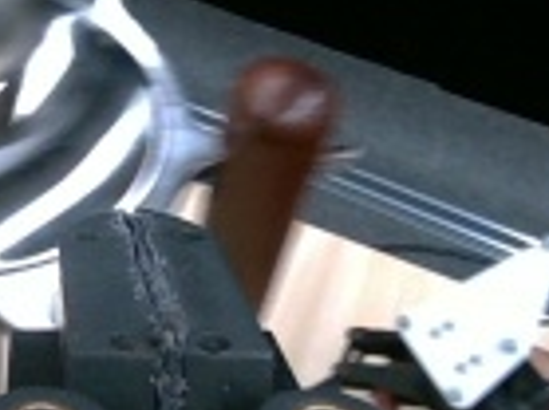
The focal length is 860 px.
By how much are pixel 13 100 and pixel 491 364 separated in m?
0.325

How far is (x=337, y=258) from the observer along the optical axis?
65.9cm

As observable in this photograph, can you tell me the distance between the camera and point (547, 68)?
1537 mm

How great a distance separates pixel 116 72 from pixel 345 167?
4.911 feet

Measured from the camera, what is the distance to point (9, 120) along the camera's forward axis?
5.59 inches

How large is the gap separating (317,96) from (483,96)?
4.984 feet

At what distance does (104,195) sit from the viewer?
0.136 metres

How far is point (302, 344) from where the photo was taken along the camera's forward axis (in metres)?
0.601

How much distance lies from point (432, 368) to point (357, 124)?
1.314 metres

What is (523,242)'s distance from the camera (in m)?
1.619

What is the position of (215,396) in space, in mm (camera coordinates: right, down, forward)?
(-6, 18, 83)

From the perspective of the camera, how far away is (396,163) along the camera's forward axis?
5.505ft

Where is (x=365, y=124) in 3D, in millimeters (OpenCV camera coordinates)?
(159, -153, 1729)

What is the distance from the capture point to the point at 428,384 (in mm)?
487

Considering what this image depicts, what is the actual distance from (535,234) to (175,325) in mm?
1616

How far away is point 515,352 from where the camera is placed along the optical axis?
42.0cm

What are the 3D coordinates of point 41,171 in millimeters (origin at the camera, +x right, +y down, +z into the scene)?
(-39, -6, 140)

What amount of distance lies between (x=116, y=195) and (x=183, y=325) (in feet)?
0.180
